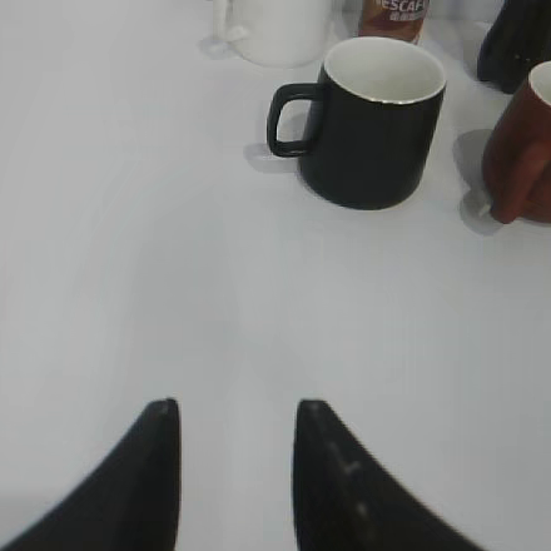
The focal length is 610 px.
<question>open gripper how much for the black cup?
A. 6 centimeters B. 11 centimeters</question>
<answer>B</answer>
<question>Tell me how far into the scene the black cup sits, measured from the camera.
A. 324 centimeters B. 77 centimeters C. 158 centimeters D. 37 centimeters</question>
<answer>D</answer>
